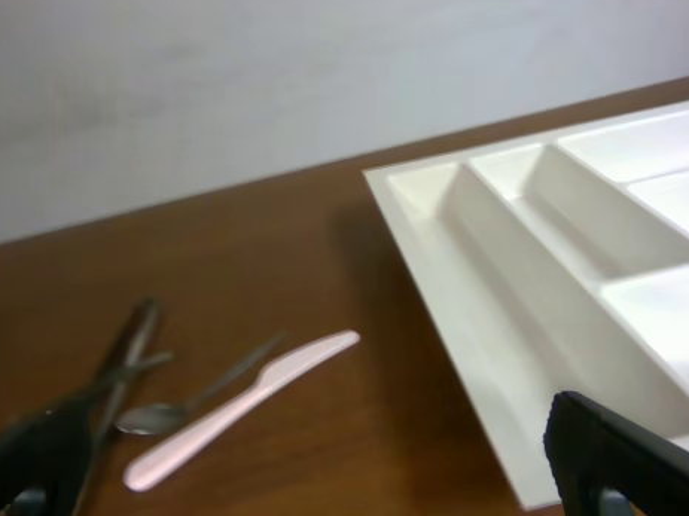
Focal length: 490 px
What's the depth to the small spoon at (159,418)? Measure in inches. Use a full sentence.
The small spoon at (159,418) appears at a camera distance of 12.5 inches.
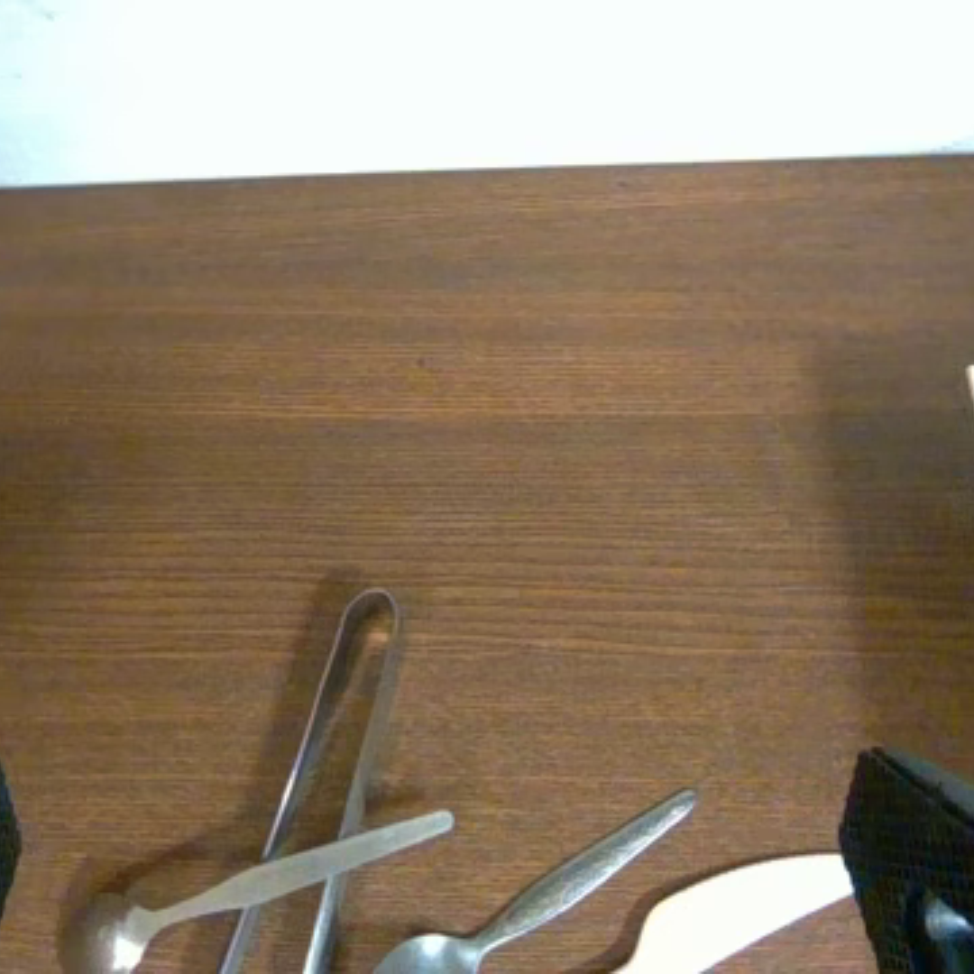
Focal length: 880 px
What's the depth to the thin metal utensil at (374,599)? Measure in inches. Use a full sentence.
The thin metal utensil at (374,599) appears at a camera distance of 13.4 inches.
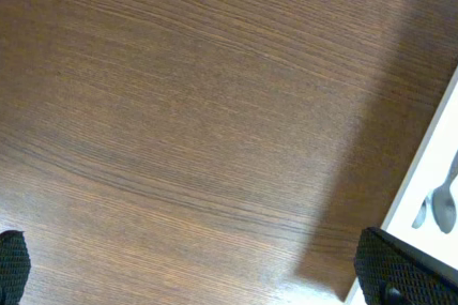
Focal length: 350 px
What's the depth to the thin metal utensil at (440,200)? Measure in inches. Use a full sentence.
The thin metal utensil at (440,200) appears at a camera distance of 13.4 inches.
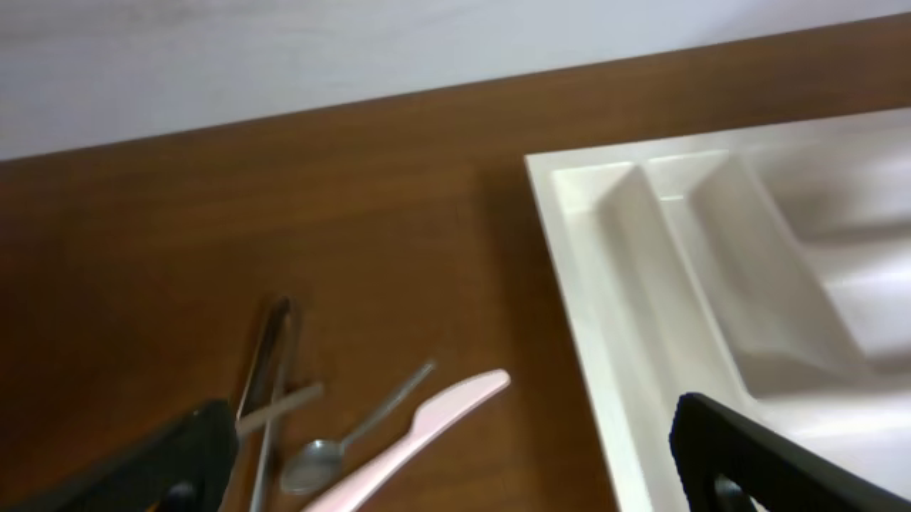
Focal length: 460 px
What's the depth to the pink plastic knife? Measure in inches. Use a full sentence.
The pink plastic knife appears at a camera distance of 13.0 inches.
